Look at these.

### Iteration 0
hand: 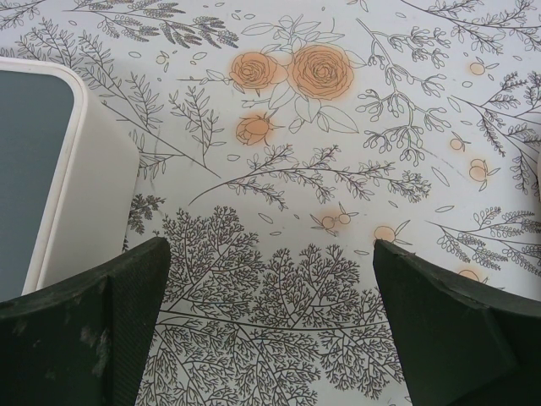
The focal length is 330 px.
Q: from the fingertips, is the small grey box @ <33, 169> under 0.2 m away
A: Yes.

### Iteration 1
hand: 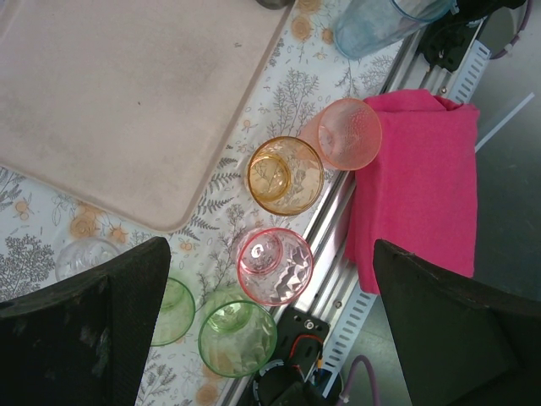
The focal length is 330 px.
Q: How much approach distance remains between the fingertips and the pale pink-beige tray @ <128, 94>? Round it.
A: 0.26 m.
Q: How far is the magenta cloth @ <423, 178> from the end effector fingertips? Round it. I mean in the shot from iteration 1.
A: 0.35 m.
